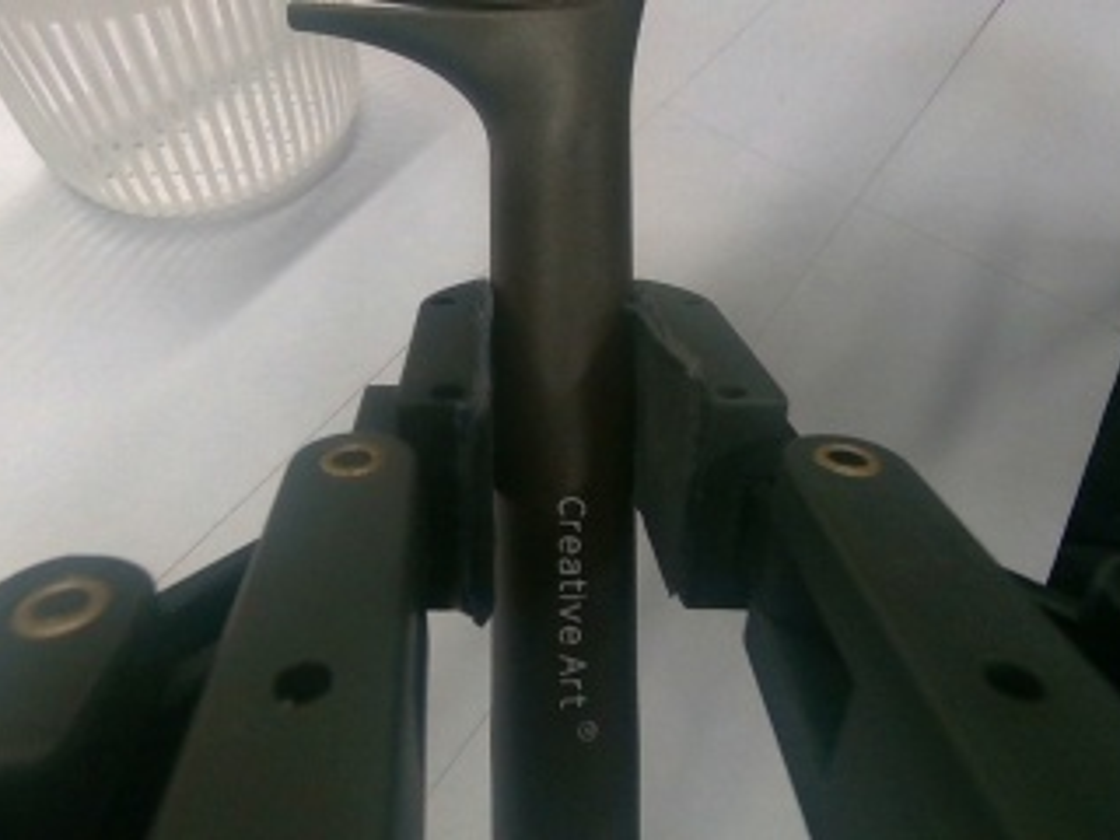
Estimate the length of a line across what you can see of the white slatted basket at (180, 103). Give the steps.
Actual size ≈ 11.6 cm
Edges: (8, 108), (355, 108)
Size in pixels = 355 - 8 = 347 px
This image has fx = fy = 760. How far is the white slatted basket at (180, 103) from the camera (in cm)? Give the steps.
Depth = focal length × actual size / size in pixels = 760 × 11.6 / 347 = 25.4 cm
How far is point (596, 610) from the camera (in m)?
0.094
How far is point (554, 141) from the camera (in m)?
0.092
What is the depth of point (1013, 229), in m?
0.305
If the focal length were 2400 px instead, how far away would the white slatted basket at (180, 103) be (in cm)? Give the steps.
Depth = focal length × actual size / size in pixels = 2400 × 11.6 / 347 = 80.2 cm
